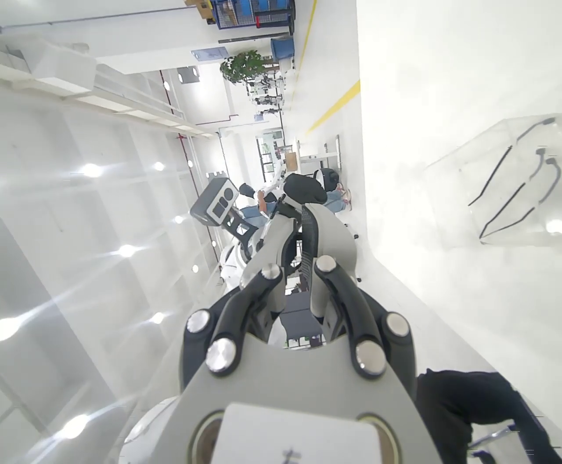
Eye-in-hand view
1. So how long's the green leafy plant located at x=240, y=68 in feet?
3.6 feet.
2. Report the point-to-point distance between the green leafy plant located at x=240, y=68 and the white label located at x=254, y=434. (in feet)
20.2 feet.
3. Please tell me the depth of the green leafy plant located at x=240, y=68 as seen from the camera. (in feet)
15.6 feet.
